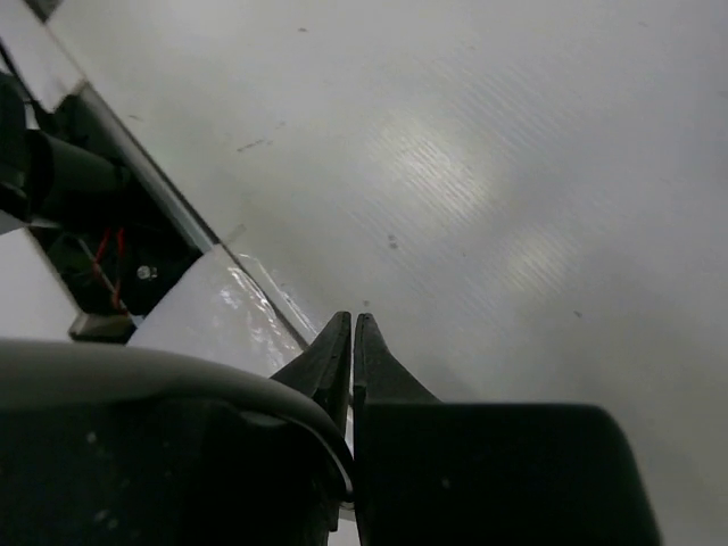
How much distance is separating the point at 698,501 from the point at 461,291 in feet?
0.48

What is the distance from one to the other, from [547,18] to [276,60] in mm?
179

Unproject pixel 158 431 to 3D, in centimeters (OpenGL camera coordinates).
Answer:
(-1.6, -1.2, -3.2)

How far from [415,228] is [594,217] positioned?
9.7cm

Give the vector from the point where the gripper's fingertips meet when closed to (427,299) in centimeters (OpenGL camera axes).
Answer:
(3.7, 0.2, -11.0)

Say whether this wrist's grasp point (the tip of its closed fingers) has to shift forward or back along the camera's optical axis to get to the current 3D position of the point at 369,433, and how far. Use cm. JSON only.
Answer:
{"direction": "back", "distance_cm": 11.7}

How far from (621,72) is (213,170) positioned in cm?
26.5

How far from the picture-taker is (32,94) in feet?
1.28

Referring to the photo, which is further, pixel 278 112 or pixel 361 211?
pixel 278 112

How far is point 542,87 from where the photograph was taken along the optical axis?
9.87 inches

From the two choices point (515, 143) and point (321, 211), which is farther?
point (321, 211)

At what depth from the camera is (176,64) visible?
34.5 cm

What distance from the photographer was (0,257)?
38.6cm

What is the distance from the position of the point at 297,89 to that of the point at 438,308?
0.584 ft

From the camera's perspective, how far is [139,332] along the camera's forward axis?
31.7cm

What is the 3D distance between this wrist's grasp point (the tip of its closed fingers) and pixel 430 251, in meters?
0.12

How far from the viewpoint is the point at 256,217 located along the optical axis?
1.000 ft

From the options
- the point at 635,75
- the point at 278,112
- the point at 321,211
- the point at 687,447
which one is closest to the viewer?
the point at 687,447

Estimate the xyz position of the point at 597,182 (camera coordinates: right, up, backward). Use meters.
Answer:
(0.119, 0.046, -0.236)

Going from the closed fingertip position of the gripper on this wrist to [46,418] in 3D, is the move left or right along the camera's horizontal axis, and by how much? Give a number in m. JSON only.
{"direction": "left", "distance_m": 0.019}

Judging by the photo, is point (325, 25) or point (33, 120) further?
point (33, 120)

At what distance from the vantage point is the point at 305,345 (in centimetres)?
28.1

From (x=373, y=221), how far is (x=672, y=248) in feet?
0.53

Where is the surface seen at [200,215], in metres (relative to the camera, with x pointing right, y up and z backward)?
(-0.125, 0.039, -0.321)

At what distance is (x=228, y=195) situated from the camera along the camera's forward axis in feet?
1.03

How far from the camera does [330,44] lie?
0.30 meters

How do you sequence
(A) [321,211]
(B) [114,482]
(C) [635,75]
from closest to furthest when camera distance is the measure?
(B) [114,482], (C) [635,75], (A) [321,211]
